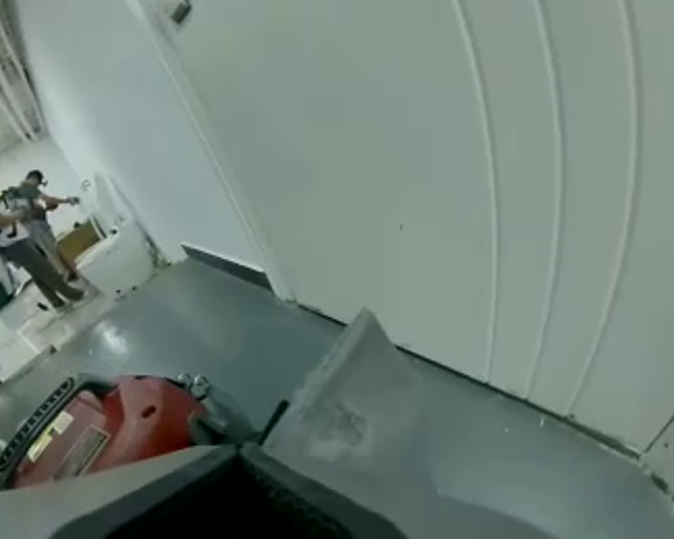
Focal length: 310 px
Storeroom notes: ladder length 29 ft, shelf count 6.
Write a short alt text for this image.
A tilted view of a red machine on a shiny grey floor beside a pale wall, with people working in the background.

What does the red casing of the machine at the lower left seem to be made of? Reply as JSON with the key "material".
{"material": "plastic"}

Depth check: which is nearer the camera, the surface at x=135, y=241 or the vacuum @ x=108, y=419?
Going with the vacuum @ x=108, y=419.

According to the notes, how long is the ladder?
The ladder is 29 ft long.

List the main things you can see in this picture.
Red machine, grey floor, pale walls, people, grey flap

